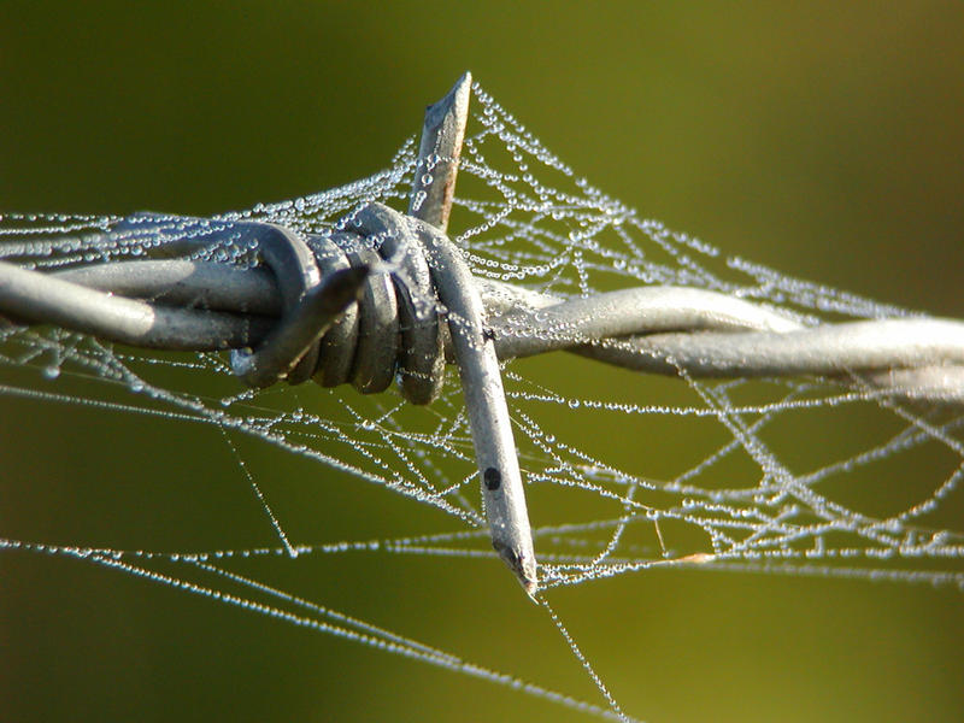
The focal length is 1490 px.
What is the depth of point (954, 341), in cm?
9.6
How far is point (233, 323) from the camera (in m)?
0.074
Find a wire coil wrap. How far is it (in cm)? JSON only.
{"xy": [360, 324], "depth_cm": 7.5}
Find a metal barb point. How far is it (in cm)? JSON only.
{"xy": [440, 154], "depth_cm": 8.2}
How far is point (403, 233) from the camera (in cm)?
7.8
